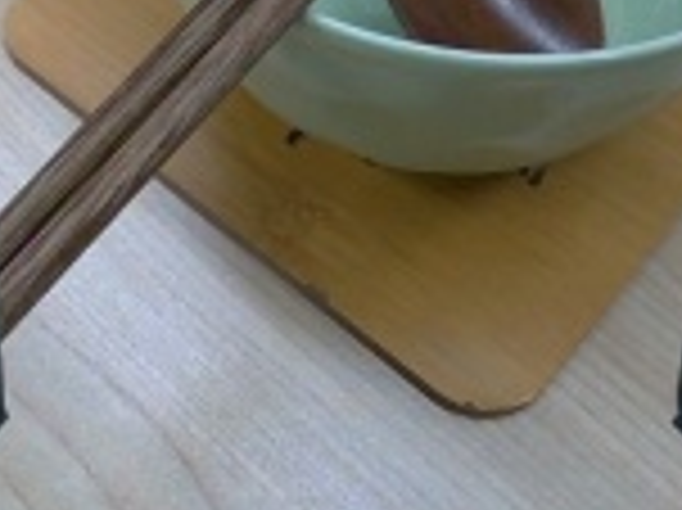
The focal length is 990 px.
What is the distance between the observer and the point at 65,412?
0.176 m

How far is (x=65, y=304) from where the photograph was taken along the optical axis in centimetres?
18.5

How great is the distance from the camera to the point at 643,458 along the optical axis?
0.179 m

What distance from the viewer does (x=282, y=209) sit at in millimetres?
193

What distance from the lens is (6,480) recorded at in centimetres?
17.0

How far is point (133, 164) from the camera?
0.109 m

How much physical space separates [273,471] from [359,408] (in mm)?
19

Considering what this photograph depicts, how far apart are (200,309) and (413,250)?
0.042 meters

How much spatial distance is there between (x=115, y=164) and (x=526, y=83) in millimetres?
58

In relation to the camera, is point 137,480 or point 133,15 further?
point 133,15

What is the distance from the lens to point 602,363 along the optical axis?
187 mm

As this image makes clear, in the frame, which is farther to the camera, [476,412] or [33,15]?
[33,15]

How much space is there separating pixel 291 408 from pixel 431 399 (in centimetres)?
2.5

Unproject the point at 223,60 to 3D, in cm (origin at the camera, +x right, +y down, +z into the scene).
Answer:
(-1.6, -2.6, 13.0)

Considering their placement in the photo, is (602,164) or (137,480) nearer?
(137,480)

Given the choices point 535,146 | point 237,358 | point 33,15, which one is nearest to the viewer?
point 535,146

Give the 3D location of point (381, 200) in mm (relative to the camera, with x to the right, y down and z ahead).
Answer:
(8, -11, 195)

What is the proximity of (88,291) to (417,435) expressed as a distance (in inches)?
2.66

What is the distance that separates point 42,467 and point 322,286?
0.060 meters

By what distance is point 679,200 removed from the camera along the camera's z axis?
20.0 cm

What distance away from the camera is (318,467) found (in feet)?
0.573

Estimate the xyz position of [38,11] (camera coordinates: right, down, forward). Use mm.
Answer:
(-68, -55, 213)

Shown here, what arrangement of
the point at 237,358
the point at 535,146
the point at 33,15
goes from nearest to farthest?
the point at 535,146 < the point at 237,358 < the point at 33,15
